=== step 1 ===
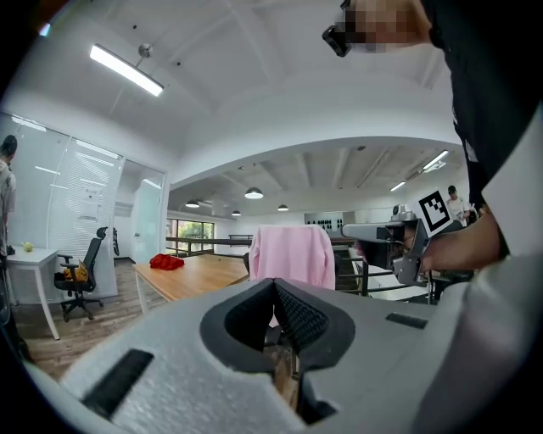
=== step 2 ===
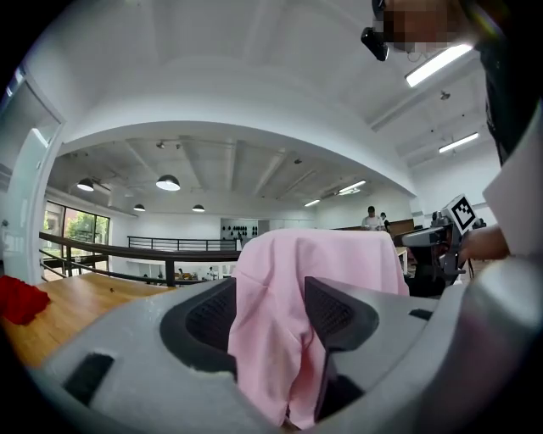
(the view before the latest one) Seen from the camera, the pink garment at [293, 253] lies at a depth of 52 cm.
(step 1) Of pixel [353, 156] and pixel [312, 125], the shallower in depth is pixel [312, 125].
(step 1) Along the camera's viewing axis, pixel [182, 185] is 257 cm out.
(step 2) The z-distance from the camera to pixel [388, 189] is 457 cm.
